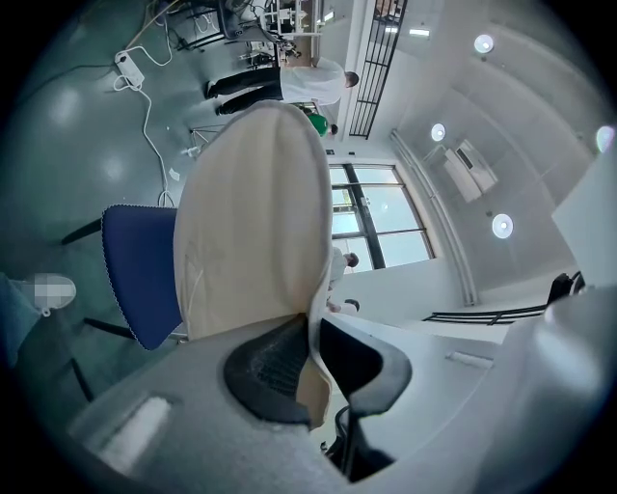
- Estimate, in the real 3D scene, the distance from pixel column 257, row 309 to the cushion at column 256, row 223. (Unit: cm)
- Close to 7.2 cm.
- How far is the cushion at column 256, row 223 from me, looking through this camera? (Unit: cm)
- About 11.6 cm from the camera.
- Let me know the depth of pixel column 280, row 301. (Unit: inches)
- Its depth is about 4.3 in.
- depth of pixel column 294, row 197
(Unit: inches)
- The depth is 4.3 in.
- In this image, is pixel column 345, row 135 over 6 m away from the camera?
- No.
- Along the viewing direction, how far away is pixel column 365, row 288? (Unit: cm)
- Maybe 267.1 cm.
